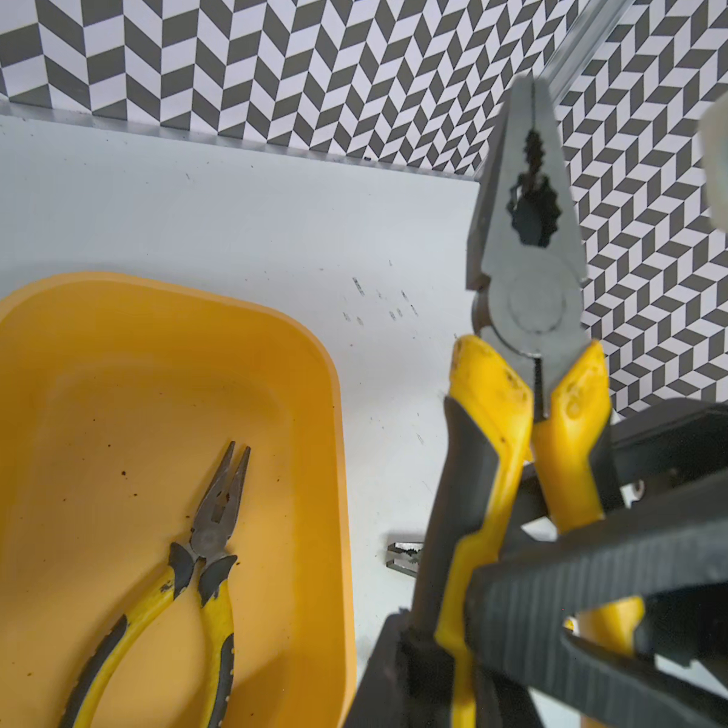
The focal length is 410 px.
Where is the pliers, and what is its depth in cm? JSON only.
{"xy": [529, 400], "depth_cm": 8.2}
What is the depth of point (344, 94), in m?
0.434
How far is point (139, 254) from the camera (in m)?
0.333
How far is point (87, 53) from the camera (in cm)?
31.3
